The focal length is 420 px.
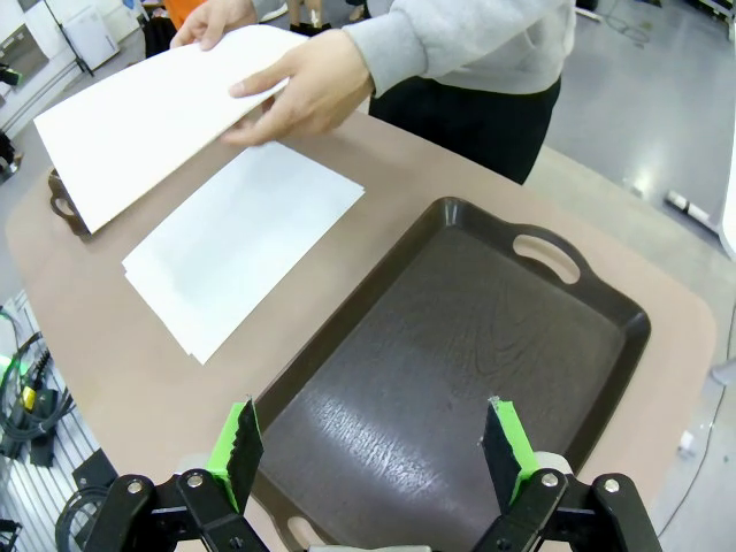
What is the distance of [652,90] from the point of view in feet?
5.984

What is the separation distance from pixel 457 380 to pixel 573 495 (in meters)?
0.319

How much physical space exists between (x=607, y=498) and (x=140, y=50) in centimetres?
430.1

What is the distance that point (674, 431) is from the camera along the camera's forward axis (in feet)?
1.116

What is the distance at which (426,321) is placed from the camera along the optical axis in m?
0.435

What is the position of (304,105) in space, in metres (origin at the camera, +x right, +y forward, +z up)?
(-0.058, 0.343, 0.163)

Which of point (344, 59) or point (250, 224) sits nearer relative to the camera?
point (344, 59)

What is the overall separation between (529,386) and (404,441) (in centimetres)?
13.5

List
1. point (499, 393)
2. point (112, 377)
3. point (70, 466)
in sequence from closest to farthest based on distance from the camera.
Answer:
point (499, 393) → point (112, 377) → point (70, 466)

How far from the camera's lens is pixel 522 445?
0.343ft

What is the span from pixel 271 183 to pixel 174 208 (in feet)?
0.527

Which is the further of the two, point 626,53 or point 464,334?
point 626,53

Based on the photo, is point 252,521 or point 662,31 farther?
point 662,31

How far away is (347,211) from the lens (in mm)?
523

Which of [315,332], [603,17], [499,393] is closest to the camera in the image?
[499,393]

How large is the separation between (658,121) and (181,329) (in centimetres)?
234.3

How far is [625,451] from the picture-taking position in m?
0.343

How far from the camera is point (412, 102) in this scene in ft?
2.328

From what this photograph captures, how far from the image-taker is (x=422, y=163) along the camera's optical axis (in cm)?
54.3

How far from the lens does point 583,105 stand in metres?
1.799

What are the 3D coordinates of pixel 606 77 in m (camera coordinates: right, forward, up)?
(1.365, 1.899, 1.212)

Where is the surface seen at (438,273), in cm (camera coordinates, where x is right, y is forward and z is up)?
(7.7, 45.8, 1.7)

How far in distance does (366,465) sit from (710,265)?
5.571 ft
